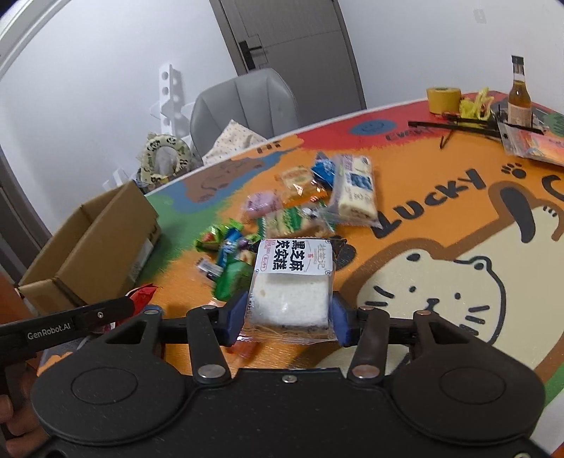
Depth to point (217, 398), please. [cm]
4.8 cm
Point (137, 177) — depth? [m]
1.685 m
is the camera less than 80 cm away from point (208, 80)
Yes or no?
No
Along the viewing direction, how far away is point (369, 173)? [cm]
30.3 cm
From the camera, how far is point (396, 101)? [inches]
54.2 in
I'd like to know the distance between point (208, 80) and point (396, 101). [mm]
1314 mm
